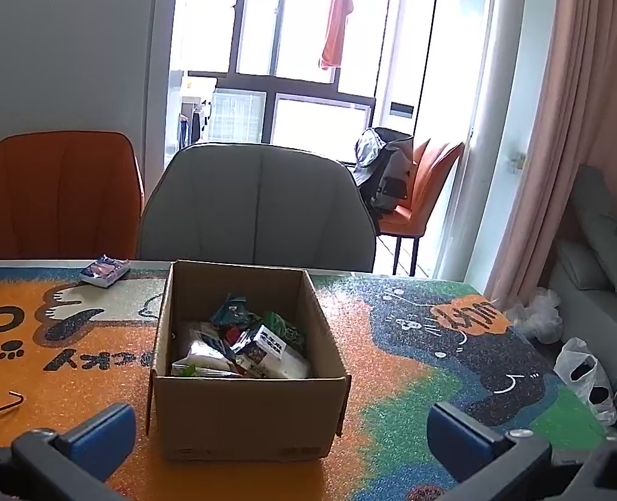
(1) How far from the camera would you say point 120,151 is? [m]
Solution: 0.969 m
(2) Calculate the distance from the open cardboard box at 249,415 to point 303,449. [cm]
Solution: 6.8 cm
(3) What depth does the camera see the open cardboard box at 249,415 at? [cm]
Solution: 33.2 cm
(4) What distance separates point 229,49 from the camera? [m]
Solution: 3.106 m
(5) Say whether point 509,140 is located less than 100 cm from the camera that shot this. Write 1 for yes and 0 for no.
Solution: 0
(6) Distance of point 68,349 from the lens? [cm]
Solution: 46.2 cm
